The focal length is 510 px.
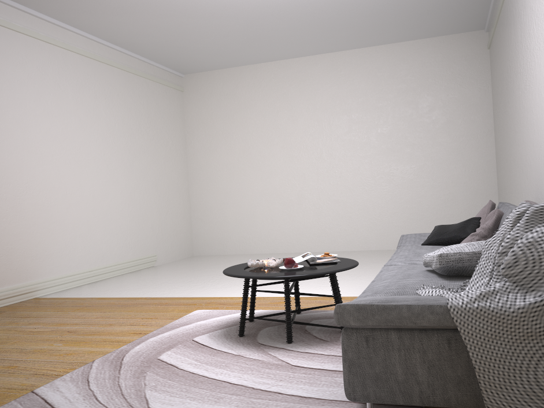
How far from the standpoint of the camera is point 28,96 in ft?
18.9

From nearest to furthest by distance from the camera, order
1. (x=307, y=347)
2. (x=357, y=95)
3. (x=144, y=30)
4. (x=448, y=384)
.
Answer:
(x=448, y=384) < (x=307, y=347) < (x=144, y=30) < (x=357, y=95)

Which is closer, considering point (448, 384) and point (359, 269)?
point (448, 384)

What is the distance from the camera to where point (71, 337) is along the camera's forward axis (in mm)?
3762

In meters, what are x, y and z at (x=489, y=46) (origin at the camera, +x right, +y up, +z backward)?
(3.14, 2.28, -7.32)

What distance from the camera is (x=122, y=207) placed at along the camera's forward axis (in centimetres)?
726

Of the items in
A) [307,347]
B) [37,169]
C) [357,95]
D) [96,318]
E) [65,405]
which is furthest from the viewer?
[357,95]

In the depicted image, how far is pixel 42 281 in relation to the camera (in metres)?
5.76

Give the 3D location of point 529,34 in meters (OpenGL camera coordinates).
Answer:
(2.10, 1.38, -4.13)

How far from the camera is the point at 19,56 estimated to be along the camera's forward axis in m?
5.66

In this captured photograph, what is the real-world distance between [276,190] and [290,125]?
111 centimetres

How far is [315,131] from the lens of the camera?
836 centimetres

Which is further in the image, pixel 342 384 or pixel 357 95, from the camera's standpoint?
pixel 357 95

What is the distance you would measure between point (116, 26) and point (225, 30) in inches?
55.0

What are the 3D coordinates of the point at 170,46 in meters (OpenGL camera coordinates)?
(-1.46, 2.28, -7.44)

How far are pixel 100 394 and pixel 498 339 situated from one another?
6.10ft

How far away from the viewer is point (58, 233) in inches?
238

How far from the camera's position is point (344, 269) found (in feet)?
10.6

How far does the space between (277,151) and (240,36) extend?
2123mm

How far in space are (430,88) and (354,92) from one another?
117 cm

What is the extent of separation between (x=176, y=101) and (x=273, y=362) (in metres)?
6.82

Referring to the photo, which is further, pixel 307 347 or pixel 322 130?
pixel 322 130

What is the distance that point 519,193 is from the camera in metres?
5.27
